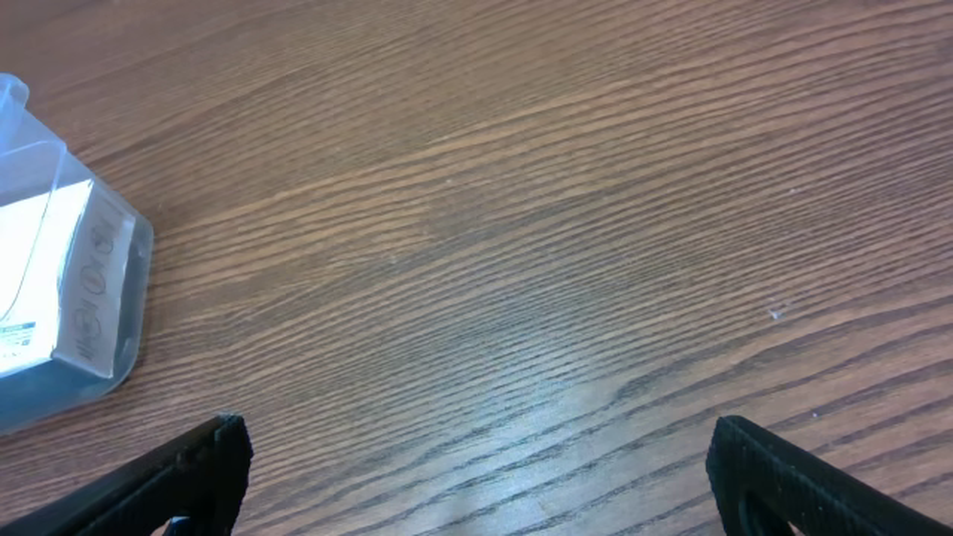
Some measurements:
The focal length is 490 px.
need to line the fingers up with the container seen at [75, 233], which way, left or right?
=> Left.
Quick check: fingertips to the container seen at [75, 233], along the approach axis, how far? (Unit: centimeters)
=> 14.3 cm.
